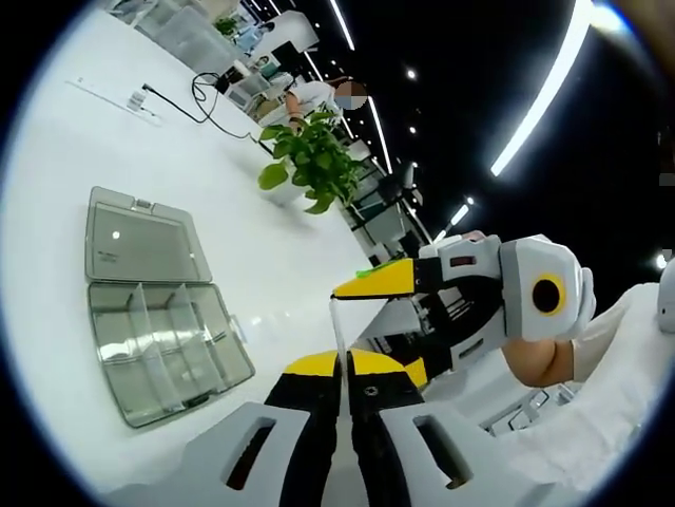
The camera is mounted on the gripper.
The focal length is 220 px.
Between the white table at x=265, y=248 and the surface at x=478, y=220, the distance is 4.794m.
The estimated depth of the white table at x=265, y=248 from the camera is 0.483m.
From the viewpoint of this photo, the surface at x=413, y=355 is 0.126m away.
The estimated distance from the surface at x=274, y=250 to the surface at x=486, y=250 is 0.462m.
